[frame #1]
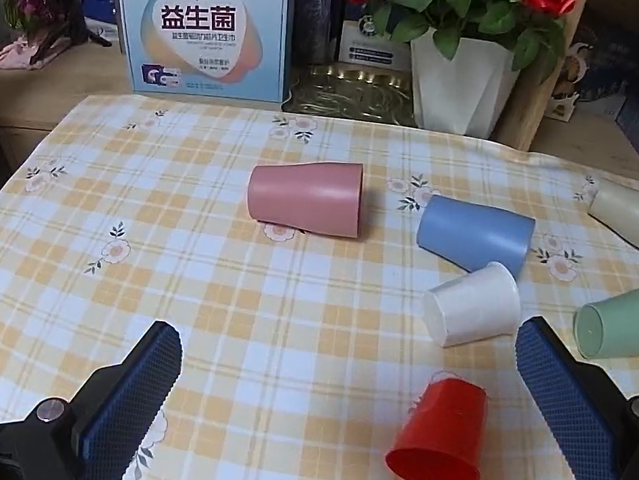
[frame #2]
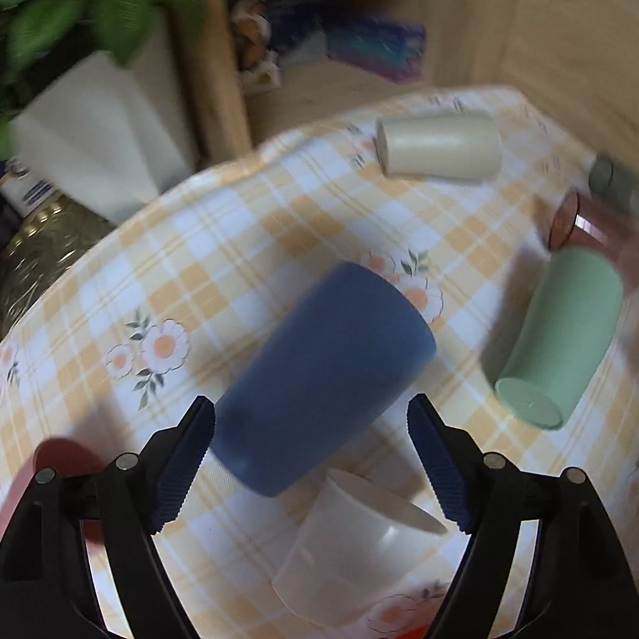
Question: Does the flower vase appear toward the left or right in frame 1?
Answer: right

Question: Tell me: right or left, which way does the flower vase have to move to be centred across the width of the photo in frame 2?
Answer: right

